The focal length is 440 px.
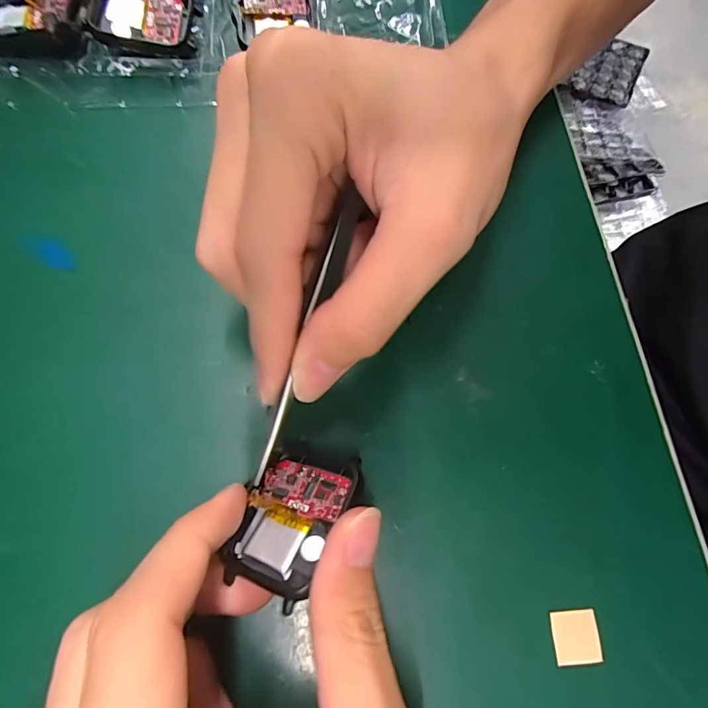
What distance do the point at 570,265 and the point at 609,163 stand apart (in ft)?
3.509

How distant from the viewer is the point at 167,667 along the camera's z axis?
93mm

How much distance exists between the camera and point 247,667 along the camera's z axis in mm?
151

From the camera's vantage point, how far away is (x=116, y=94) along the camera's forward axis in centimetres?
20.1

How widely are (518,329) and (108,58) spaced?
21.7cm

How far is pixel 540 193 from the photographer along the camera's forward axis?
0.172 metres

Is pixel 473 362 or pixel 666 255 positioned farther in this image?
pixel 666 255

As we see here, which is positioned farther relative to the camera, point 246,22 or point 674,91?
point 674,91

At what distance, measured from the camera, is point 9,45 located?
0.198 meters

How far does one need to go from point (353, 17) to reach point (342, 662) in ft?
0.918

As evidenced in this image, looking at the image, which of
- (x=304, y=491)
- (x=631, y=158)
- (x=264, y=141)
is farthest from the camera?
(x=631, y=158)

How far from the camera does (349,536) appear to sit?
0.122 meters

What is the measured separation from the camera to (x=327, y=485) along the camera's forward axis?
143mm

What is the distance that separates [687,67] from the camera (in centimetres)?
118.4

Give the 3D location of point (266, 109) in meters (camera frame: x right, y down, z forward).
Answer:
(-0.022, -0.062, 0.111)

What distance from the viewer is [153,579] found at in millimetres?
105

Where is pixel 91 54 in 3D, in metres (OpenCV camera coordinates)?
(-0.119, -0.136, 0.199)

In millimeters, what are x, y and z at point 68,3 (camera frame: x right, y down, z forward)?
(-134, -164, 205)

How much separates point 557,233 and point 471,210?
6.7cm

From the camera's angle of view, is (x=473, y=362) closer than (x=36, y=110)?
Yes

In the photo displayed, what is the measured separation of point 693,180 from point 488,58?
55.95 inches

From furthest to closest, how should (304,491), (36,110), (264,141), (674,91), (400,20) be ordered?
(674,91) → (400,20) → (36,110) → (304,491) → (264,141)

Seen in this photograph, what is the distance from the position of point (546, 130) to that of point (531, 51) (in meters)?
0.027
